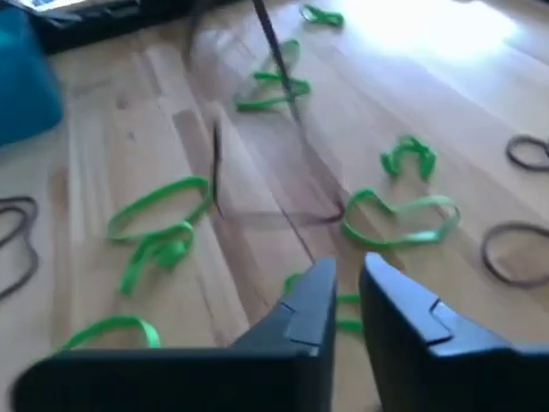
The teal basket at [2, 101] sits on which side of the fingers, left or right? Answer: left
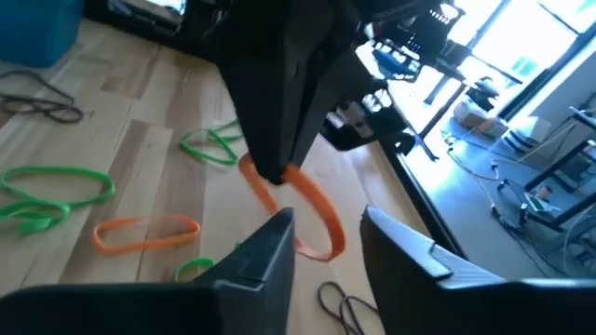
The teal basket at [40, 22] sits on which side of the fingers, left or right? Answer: left
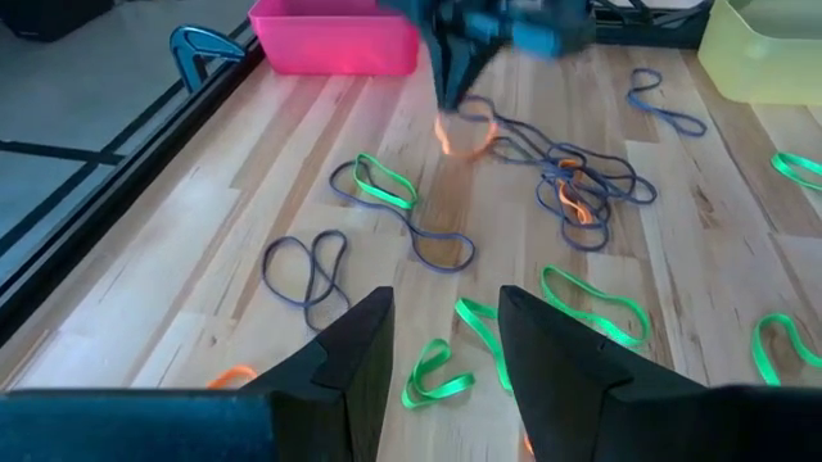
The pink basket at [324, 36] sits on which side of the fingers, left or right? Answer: left
